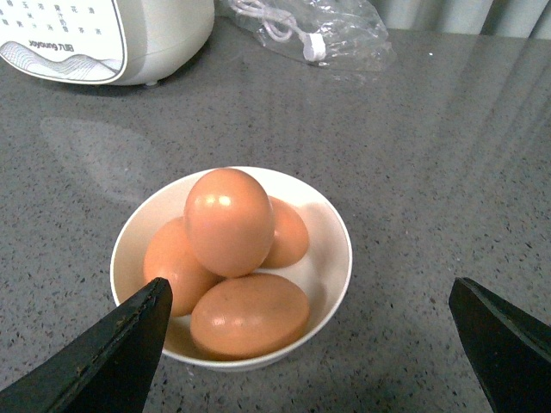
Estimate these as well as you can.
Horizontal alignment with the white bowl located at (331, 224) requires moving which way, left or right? right
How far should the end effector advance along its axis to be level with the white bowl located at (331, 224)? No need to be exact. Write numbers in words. eighty-one millimetres
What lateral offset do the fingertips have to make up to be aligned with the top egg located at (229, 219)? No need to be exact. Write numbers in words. left by twenty-seven millimetres
